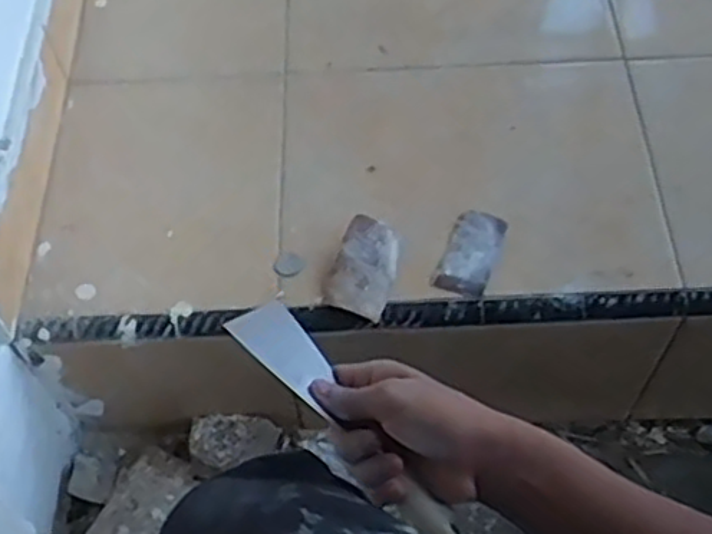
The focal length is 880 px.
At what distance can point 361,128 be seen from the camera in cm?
95.8

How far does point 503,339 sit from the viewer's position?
35.04 inches

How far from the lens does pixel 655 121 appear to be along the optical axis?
36.80 inches

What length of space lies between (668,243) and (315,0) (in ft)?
1.65

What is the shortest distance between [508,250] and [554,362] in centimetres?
14.8

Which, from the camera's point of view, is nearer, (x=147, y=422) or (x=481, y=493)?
(x=481, y=493)

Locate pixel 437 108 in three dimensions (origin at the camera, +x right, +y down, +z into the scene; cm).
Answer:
(8.9, -17.4, 97.0)

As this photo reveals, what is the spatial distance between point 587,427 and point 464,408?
22.47 inches

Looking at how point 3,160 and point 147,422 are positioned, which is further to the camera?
point 147,422

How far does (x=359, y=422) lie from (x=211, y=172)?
18.83 inches

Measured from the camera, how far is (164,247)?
0.91m

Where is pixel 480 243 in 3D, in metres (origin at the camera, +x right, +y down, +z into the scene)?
(0.124, -0.024, 0.883)

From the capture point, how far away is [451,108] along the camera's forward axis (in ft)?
3.18

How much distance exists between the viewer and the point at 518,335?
875 mm

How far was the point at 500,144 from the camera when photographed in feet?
3.11

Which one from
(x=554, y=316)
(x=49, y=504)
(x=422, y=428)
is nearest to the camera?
(x=422, y=428)

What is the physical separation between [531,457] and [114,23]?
811mm

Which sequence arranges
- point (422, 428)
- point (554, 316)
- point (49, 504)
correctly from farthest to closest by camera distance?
point (49, 504) > point (554, 316) > point (422, 428)

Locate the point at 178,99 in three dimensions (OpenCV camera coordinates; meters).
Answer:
(-0.207, -0.195, 1.033)

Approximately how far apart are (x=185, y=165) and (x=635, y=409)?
595 millimetres

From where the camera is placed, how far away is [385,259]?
0.86 m

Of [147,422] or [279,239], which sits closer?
[279,239]

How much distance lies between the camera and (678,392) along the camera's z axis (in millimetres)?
1013
